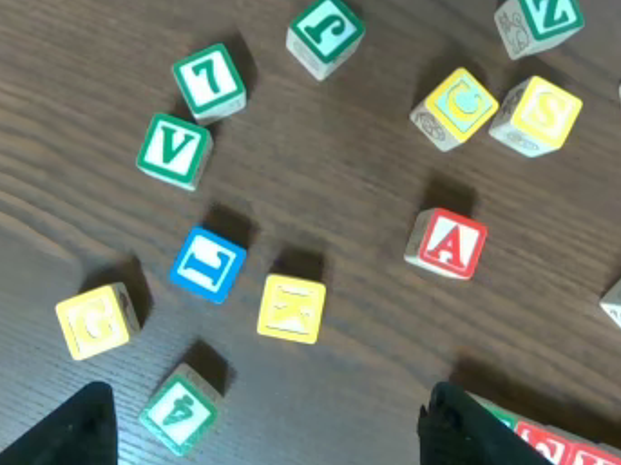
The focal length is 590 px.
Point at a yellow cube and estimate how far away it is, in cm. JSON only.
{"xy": [294, 295], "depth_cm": 29.6}
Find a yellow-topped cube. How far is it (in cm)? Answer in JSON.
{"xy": [460, 105], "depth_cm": 30.4}
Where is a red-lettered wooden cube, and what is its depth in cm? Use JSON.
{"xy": [448, 237], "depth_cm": 30.0}
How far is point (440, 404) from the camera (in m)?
0.087
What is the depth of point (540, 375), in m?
0.325
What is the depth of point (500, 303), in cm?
32.7
